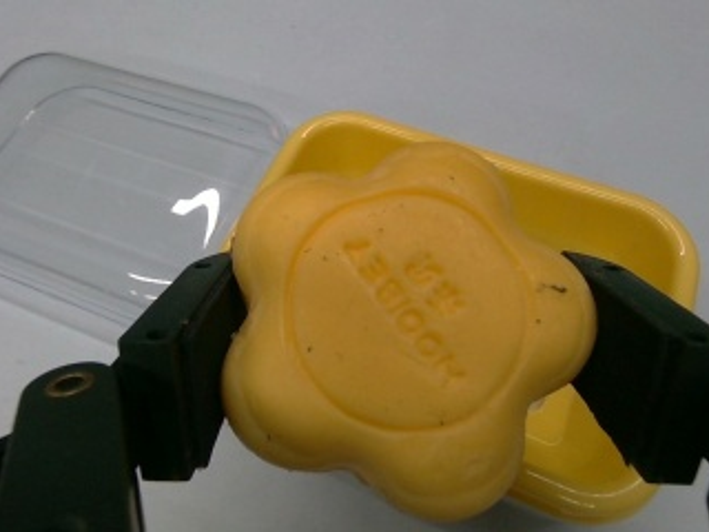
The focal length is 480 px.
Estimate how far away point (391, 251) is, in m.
0.069
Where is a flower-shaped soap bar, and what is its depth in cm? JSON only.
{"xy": [419, 326], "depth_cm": 6.7}
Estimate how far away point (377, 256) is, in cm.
6.9
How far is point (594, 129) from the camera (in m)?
0.197
